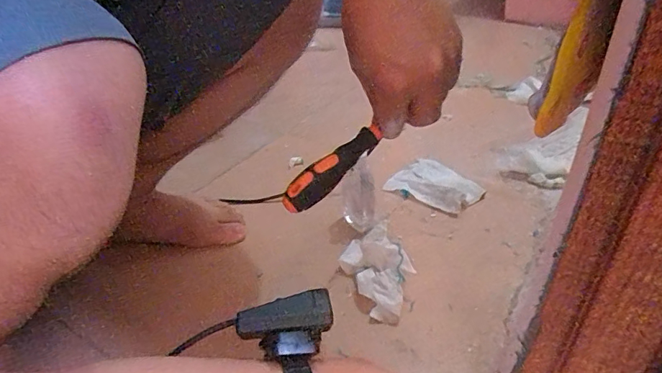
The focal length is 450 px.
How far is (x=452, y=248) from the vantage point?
23.30 inches

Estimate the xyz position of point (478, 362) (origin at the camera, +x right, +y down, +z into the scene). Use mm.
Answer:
(151, 179, 453)

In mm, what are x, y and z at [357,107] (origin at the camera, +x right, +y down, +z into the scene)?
(62, -182, 1026)

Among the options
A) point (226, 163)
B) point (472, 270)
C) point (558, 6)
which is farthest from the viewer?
point (558, 6)

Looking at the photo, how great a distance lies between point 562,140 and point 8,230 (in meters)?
0.845

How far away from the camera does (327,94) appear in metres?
1.029

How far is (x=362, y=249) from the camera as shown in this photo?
550mm

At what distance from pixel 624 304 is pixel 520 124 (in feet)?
2.569

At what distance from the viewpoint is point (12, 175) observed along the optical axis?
16.6 cm

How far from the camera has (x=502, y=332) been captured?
0.486 metres

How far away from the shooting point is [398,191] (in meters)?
0.699

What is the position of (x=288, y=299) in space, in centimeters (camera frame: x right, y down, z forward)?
(-3.1, 8.3, 32.5)

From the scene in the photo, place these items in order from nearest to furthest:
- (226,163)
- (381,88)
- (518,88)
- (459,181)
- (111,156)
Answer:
(111,156) < (381,88) < (459,181) < (226,163) < (518,88)

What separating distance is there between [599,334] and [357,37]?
0.749 feet

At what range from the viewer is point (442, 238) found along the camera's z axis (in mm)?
606

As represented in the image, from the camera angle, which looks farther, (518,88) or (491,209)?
(518,88)

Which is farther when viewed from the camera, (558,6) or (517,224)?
(558,6)

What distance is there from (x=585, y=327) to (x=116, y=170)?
0.232m

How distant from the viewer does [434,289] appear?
1.745 ft

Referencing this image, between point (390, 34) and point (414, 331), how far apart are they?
12.97 inches

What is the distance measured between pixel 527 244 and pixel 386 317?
0.236 metres

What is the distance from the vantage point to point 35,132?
16.6 cm

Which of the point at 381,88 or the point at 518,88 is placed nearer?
the point at 381,88
